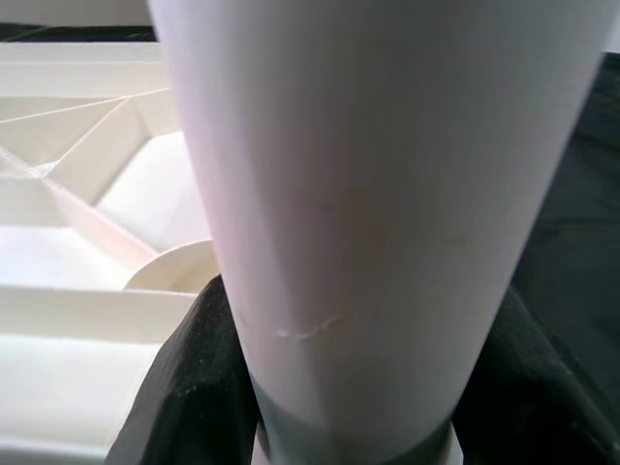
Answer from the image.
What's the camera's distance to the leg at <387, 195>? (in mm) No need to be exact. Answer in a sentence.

It's about 46 mm away.

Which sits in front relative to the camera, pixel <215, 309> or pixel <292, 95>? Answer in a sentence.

Pixel <292, 95> is closer.

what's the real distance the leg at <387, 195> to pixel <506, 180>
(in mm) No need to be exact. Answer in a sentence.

They're about 15 mm apart.

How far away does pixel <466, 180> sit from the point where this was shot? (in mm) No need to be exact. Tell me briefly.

About 47 mm from the camera.

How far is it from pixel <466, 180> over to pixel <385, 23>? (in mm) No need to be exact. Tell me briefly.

Best guess: 20 mm.

